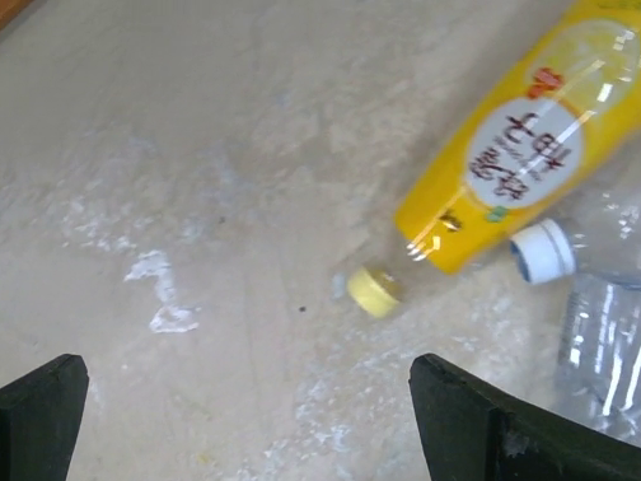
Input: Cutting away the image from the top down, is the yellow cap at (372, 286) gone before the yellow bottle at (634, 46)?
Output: No
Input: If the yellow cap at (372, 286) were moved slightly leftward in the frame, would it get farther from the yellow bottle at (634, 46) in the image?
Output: Yes
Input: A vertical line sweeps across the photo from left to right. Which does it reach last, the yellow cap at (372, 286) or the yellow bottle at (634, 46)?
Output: The yellow bottle
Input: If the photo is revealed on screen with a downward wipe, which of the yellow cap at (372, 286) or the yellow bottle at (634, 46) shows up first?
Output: The yellow bottle
